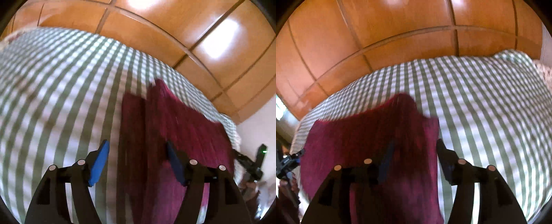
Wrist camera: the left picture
How far does the camera sit from the spot at <119, 183>, in cm? Round it. Number only.
13
6.6 centimetres — is the spot at <59, 152> closer than that to the camera? Reply YES or NO.
NO.
Quick one: depth of the spot at <130, 182>, in cm? Round it. Number only.
13
Quick one: how much further out is the spot at <213, 55> than the spot at <80, 77>, in cm? Round it. Number only.
17
Give the depth of the spot at <74, 130> relative to the camera. (Unit: cm) Round it. Number only.
14
From the camera, how far is the spot at <68, 69>, in cm? Round it. Number only.
18
Find the real distance, not the image one, between the spot at <213, 55> and the spot at <80, 77>. (Unit: cm) Round it. Number only.
56
